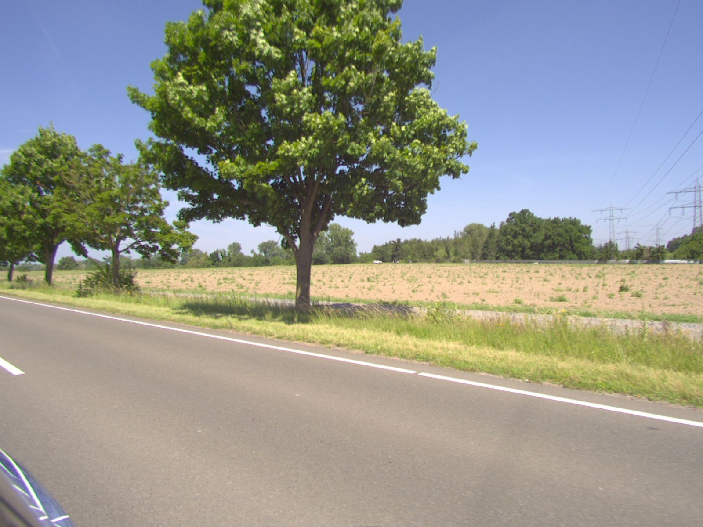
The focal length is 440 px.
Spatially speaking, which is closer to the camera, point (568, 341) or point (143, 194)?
point (568, 341)

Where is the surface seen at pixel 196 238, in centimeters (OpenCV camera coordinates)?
(-966, -155, 2791)

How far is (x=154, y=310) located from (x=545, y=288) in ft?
84.9

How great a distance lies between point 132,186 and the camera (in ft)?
77.5

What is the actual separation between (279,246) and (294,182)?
6.60 ft

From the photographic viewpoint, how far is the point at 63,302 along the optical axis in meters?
21.8

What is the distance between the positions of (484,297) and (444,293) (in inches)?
180

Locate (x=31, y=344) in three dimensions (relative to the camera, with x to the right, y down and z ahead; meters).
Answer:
(-6.55, 1.62, 9.33)

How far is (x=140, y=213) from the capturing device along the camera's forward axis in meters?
27.7

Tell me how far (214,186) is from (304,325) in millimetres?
5114

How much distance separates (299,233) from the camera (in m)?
13.7

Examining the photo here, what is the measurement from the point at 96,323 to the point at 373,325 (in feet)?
26.8

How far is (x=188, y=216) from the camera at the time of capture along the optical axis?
1478 centimetres

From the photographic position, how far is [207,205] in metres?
15.0

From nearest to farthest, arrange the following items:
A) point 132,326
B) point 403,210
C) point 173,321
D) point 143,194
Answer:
1. point 132,326
2. point 173,321
3. point 403,210
4. point 143,194

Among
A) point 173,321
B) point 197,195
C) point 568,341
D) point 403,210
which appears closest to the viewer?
point 568,341

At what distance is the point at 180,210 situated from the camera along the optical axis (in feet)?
48.8

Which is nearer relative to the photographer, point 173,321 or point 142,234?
point 173,321

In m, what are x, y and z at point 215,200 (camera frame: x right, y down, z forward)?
(-4.81, -2.15, 15.75)

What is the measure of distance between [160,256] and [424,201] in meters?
17.9

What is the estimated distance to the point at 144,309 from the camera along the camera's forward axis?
55.3 ft

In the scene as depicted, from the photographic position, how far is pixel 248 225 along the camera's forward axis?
1743 centimetres

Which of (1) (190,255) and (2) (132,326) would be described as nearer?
(2) (132,326)
